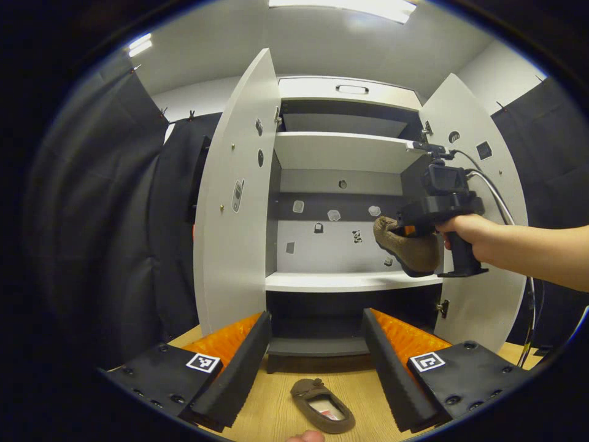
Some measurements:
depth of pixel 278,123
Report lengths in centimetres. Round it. Depth: 58 centimetres.
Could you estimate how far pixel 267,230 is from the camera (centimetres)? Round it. I'd estimate 60 centimetres.
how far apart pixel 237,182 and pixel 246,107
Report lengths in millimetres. 169 millimetres
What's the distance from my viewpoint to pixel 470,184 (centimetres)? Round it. Roughly 32 centimetres.
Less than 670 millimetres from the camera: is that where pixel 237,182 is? Yes.
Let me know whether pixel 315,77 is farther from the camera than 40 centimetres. Yes.
